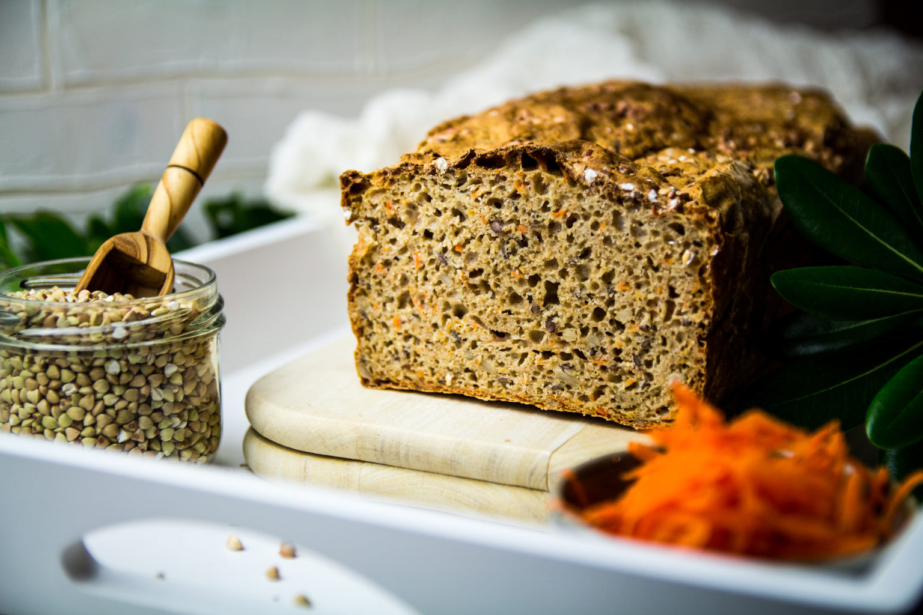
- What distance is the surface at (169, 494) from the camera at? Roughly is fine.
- approximately 316 mm
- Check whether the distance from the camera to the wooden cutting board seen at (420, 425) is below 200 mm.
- nope
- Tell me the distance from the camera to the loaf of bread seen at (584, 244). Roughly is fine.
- approximately 373 mm
